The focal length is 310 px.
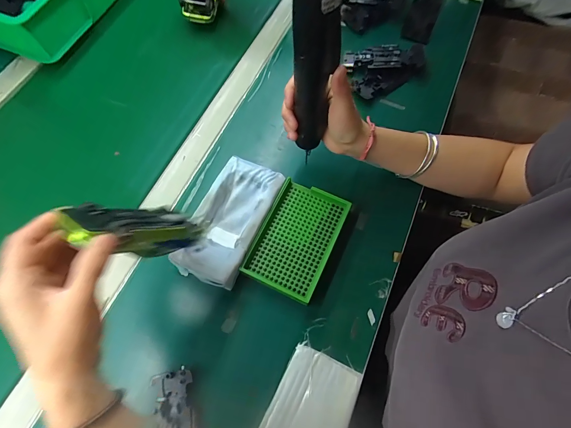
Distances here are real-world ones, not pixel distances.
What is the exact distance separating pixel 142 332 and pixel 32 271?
0.263 meters

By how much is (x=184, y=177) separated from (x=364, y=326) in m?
0.310

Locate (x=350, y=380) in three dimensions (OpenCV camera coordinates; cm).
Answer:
(7.1, 18.3, 34.0)

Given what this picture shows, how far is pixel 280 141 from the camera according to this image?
1.508 ft

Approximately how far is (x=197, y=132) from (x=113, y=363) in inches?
13.55

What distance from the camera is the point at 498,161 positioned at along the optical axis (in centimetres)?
38.9

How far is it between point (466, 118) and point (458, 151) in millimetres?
236

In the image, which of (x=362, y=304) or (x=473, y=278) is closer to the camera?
(x=473, y=278)

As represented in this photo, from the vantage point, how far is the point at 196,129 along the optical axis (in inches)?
18.21

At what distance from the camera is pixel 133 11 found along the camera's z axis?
19.93 inches

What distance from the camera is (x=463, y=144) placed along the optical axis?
397 millimetres

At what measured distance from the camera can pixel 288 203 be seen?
0.407 m

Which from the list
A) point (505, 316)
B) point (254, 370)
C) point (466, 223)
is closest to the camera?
point (505, 316)

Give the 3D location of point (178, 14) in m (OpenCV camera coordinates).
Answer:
(-0.182, -0.341, 0.527)

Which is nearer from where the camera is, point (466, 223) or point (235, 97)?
point (235, 97)

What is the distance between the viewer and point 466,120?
57.5cm

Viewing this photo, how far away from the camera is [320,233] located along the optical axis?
39.2 centimetres

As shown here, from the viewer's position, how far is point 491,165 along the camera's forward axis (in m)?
0.391

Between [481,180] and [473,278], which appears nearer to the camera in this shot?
[473,278]

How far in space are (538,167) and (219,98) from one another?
1.426ft

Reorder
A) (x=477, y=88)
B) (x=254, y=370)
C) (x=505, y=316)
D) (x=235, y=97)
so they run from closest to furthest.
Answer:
(x=505, y=316), (x=254, y=370), (x=235, y=97), (x=477, y=88)

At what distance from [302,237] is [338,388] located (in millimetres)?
172

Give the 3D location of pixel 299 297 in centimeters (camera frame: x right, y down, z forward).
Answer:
(1.7, 9.8, 36.1)
